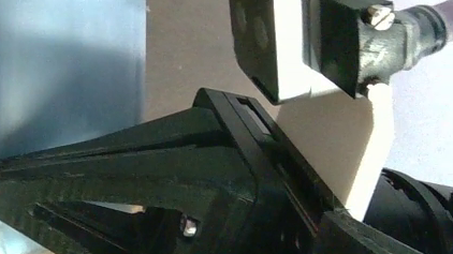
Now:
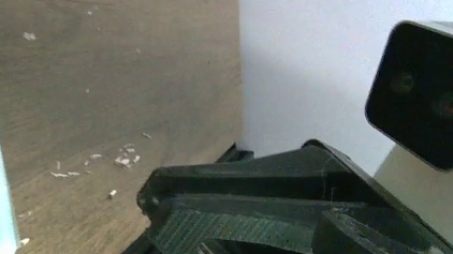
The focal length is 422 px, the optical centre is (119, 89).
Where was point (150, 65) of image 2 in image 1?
[226, 53]
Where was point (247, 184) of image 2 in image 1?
moved
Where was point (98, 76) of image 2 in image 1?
[188, 55]
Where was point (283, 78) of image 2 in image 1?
hidden
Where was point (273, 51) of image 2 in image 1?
hidden
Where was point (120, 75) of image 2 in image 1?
[204, 58]
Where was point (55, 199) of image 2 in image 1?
hidden
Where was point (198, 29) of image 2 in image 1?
hidden
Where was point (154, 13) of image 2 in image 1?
hidden
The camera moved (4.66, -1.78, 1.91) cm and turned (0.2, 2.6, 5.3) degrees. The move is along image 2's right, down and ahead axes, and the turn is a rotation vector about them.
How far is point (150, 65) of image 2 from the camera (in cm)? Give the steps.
Same point in image 1: (226, 53)
Lens distortion: small
With the camera's turn undone = (226, 53) rotated by (-0.2, -2.6, -5.3) degrees = (202, 46)
Disparity in x = 202 - 150 = 52 px
Pixels from centre = 202 - 119 = 83 px
Depth = (focal length · move right - pixels from centre · move ahead) / disparity = (422 · 4.66 - 83 · 1.91) / 52 = (1966.52 - 158.53) / 52 = 1807.99 / 52 = 34.8 cm
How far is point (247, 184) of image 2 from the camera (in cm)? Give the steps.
Same point in image 1: it moved, so can't triangulate
Depth ≈ 14.3 cm
